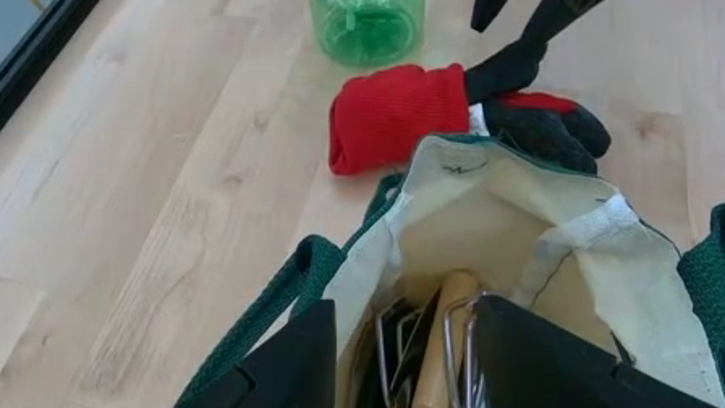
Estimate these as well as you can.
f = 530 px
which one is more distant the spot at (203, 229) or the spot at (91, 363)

the spot at (203, 229)

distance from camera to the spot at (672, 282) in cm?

around 15.8 centimeters

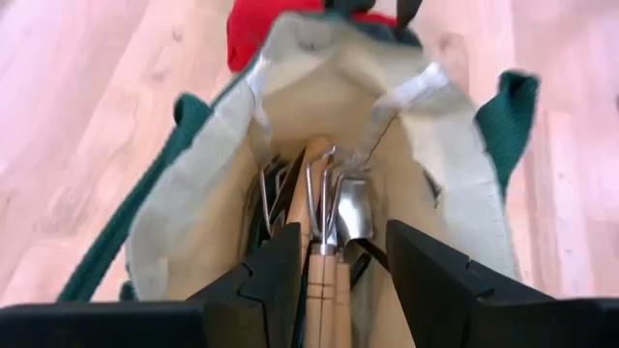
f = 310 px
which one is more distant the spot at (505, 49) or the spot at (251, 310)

the spot at (505, 49)

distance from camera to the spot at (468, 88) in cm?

around 29.6 centimeters

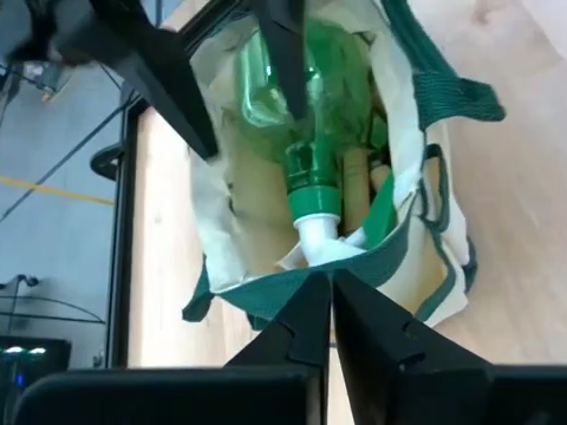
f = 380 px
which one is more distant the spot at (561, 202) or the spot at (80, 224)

the spot at (80, 224)

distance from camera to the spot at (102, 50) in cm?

around 16.3 centimeters

